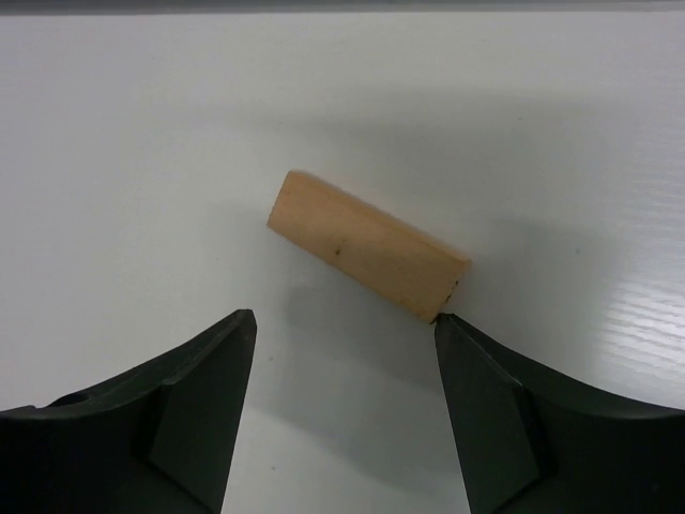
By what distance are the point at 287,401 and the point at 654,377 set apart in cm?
13.3

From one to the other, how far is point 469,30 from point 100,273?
21.4cm

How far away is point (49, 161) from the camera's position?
24.4cm

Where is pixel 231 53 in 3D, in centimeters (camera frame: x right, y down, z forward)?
(-5.3, -9.4, 18.8)

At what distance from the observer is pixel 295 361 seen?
178 millimetres

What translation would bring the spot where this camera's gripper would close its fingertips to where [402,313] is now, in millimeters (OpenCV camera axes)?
(22, -3, 9)

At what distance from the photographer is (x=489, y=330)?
5.72 inches

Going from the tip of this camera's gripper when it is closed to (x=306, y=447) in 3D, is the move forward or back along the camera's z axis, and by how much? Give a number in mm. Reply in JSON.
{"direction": "forward", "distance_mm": 28}

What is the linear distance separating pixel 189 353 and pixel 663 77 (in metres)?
0.154

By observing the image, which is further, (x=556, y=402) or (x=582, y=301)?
(x=582, y=301)

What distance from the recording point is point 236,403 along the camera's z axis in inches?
4.91

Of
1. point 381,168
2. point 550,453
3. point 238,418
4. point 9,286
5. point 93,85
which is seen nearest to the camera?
point 550,453

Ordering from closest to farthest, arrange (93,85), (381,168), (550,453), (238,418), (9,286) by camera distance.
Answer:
1. (550,453)
2. (238,418)
3. (381,168)
4. (93,85)
5. (9,286)

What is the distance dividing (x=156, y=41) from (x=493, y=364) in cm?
21.6

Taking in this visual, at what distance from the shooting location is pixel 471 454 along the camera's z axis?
0.349 ft

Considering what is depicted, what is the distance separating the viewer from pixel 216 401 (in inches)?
4.18

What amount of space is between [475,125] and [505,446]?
0.105m

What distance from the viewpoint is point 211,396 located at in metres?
0.102

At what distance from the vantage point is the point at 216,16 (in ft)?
0.628

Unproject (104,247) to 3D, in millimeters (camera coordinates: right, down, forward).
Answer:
(-133, -8, 226)

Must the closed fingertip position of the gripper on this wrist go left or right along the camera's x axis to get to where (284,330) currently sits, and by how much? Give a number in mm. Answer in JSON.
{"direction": "left", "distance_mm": 25}

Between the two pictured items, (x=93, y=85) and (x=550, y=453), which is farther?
(x=93, y=85)

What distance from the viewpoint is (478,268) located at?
14.6 centimetres

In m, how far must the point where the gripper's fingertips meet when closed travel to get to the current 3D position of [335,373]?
0.032

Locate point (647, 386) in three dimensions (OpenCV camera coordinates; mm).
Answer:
(90, 38, 127)

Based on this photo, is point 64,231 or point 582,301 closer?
point 582,301

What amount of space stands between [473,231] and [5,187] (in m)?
0.287
